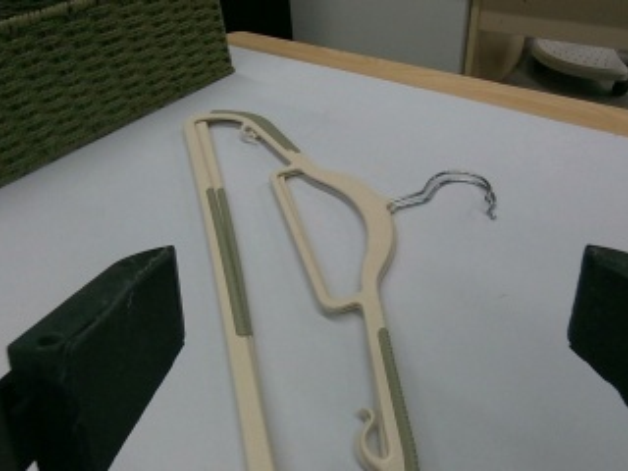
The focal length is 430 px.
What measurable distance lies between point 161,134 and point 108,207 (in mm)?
115

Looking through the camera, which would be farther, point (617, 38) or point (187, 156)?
point (617, 38)

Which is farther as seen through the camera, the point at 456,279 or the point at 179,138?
the point at 179,138

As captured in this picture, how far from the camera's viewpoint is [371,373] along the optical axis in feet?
0.726

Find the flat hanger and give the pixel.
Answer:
[224,236]

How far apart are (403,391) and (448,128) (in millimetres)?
263

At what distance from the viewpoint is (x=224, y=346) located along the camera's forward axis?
24.6cm

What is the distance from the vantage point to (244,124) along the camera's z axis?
424 millimetres

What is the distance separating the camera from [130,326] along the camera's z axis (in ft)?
0.242

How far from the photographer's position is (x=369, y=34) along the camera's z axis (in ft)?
5.308

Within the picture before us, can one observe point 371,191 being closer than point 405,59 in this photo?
Yes

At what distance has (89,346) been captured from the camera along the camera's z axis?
0.209 feet

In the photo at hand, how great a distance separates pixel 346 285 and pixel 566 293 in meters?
0.130

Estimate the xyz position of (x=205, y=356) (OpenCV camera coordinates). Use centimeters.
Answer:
(-6.1, 6.8, 24.2)

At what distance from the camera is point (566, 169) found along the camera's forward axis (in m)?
0.324

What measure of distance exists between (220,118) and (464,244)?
27.8 centimetres

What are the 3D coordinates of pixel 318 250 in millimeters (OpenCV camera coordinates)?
(4, 10, 293)

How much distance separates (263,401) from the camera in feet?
0.716
